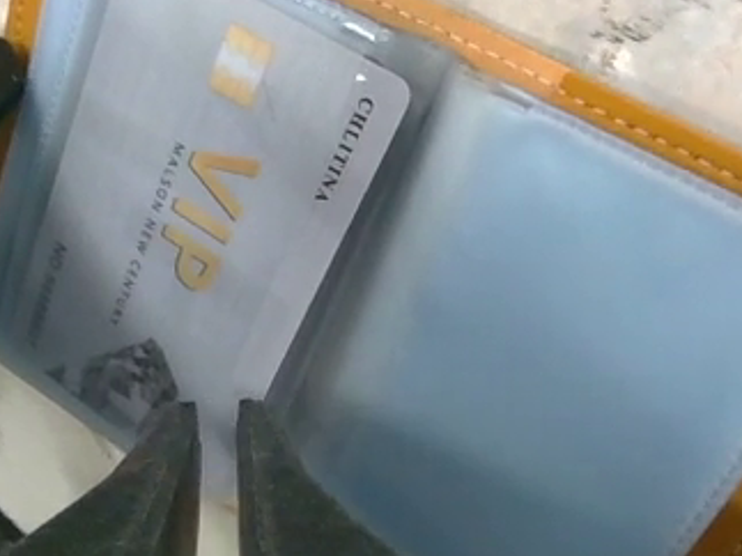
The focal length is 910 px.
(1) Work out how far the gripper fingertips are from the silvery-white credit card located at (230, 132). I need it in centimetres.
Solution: Around 4.8cm to the silvery-white credit card located at (230, 132).
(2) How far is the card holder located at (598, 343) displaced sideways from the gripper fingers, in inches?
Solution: 2.1in to the right or so.
